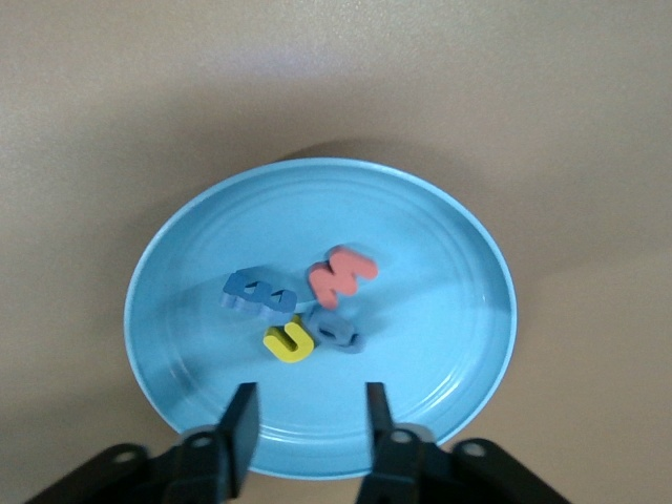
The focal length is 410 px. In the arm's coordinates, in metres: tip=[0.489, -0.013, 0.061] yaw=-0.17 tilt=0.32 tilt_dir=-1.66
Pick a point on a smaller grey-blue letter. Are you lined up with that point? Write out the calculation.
Smaller grey-blue letter: at (341, 334)
Where the gripper would land: (313, 318)
Offset right in the picture ≈ 0.016 m
Offset up in the picture ≈ -0.008 m
Picture right, in the arm's axes = (cos(yaw), sin(yaw)) = (cos(-0.17), sin(-0.17)) = (0.986, -0.169)
Picture up, in the arm's axes = (-sin(yaw), cos(yaw)) = (0.169, 0.986)
Move = offset right × picture right + offset up × picture up = 0.016 × (0.986, -0.169) + (-0.008) × (0.169, 0.986) = (0.014, -0.011) m
Goal = tip + move = (0.489, -0.013) + (0.014, -0.011) = (0.503, -0.024) m
Distance to move = √(0.014² + (-0.011)²) = 0.018 m
Lined up (within 0.02 m)? 0.018 < 0.02, so yes
